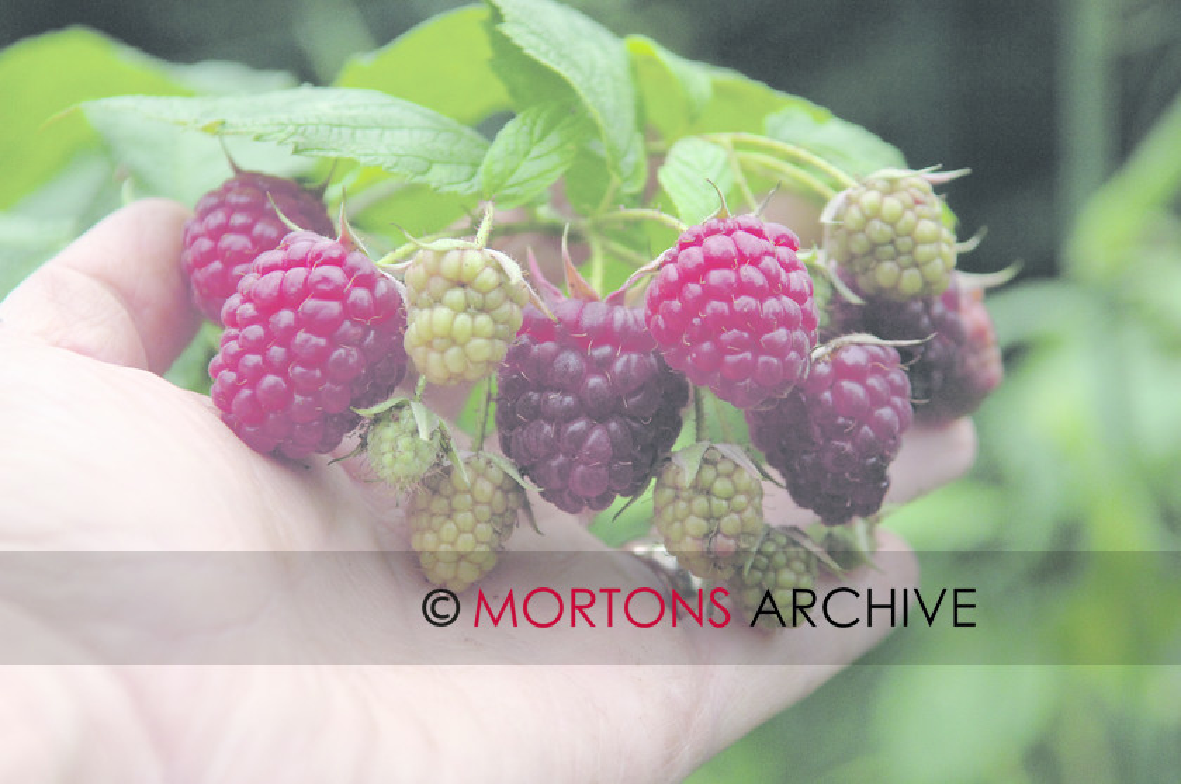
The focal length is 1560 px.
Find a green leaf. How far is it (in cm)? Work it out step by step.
Pixel: (331, 128)
Edge pixels: (83, 106), (485, 151)
Size in pixels = √((485 − 83)² + (151 − 106)²) = 405 px
Actual size ≈ 5.9 cm
Depth = focal length × actual size ÷ size in pixels = 1560 × 5.9 ÷ 405 = 22.7 cm
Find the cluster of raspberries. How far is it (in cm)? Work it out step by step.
Pixel: (599, 368)
Edge pixels: (217, 357), (998, 380)
Size in pixels = √((998 − 217)² + (380 − 357)²) = 781 px
Actual size ≈ 10.5 cm
Depth = focal length × actual size ÷ size in pixels = 1560 × 10.5 ÷ 781 = 21.0 cm
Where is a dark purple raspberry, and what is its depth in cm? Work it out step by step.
Pixel: (308, 347)
Edge pixels: (260, 451), (350, 246)
Size in pixels = √((350 − 260)² + (451 − 246)²) = 224 px
Actual size ≈ 2.9 cm
Depth = focal length × actual size ÷ size in pixels = 1560 × 2.9 ÷ 224 = 20.2 cm
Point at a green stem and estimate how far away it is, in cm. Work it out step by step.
Pixel: (790, 153)
Edge pixels: (707, 135), (856, 181)
Size in pixels = √((856 − 707)² + (181 − 135)²) = 156 px
Actual size ≈ 2.4 cm
Depth = focal length × actual size ÷ size in pixels = 1560 × 2.4 ÷ 156 = 24.0 cm
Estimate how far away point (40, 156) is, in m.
0.301
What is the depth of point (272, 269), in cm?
20.6
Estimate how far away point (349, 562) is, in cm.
22.4
